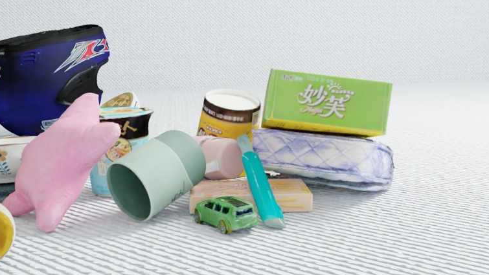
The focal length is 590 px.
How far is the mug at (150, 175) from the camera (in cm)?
75.5
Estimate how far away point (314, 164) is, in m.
0.831
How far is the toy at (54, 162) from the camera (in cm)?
76.7
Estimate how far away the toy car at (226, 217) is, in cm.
70.0
